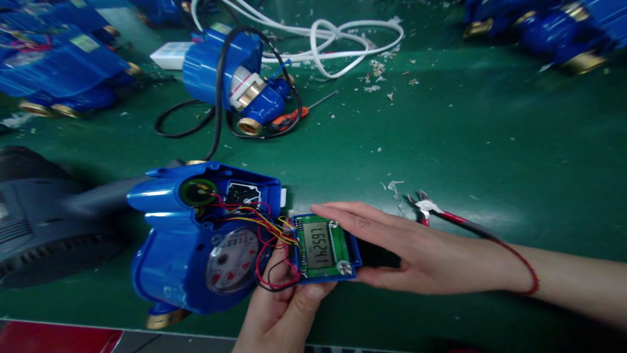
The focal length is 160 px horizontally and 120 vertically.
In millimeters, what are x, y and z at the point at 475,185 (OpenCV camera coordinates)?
(210, 13, 207)

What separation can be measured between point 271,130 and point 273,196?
0.148 meters

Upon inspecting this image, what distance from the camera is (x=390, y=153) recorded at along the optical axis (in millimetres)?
237

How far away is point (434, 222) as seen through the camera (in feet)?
0.611

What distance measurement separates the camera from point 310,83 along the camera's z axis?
1.083ft

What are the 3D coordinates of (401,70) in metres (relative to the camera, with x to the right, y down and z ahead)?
(0.181, -0.307, 0.333)

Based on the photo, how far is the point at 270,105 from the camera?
9.09 inches

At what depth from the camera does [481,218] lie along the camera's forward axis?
7.39 inches

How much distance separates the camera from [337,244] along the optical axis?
140 mm

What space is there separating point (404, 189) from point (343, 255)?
0.445ft

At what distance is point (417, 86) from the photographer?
12.02 inches

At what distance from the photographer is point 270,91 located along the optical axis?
0.737ft

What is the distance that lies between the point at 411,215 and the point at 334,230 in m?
0.111

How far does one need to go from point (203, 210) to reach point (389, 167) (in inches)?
9.00

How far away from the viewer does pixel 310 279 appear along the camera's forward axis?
0.126m

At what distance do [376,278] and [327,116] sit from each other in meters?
0.302

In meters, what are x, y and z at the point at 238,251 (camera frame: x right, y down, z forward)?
(-0.070, 0.087, 0.139)
